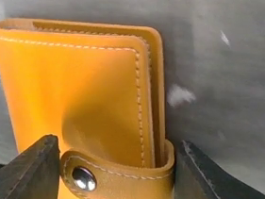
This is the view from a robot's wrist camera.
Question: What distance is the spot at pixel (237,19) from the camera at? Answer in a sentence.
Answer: It's 0.122 m away.

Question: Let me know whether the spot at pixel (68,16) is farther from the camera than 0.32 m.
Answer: Nope

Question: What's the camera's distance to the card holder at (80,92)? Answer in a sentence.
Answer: Its depth is about 0.142 m.

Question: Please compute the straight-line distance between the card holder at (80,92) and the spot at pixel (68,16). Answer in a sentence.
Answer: I get 0.034 m.

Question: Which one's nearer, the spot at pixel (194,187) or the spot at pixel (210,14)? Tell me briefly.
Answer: Going with the spot at pixel (194,187).

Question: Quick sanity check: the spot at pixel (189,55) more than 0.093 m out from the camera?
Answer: Yep

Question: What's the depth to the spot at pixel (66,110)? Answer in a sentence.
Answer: The depth is 0.150 m.

